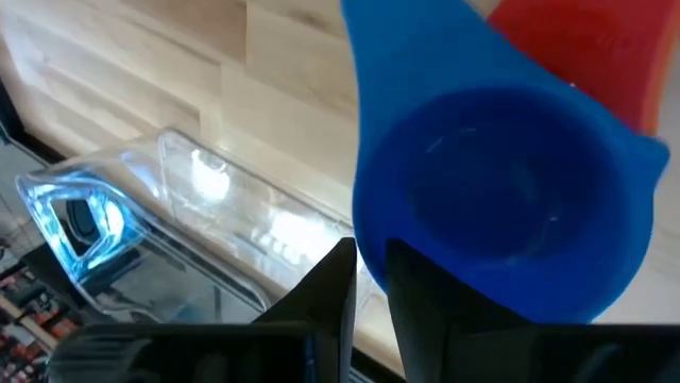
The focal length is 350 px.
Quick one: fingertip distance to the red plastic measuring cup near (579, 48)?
0.113 m

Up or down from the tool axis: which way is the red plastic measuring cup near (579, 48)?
Up

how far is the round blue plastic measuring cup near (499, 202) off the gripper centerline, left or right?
Right 0.050 m

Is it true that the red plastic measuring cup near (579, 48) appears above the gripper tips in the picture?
Yes

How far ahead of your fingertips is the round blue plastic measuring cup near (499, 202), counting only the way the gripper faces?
0.025 m

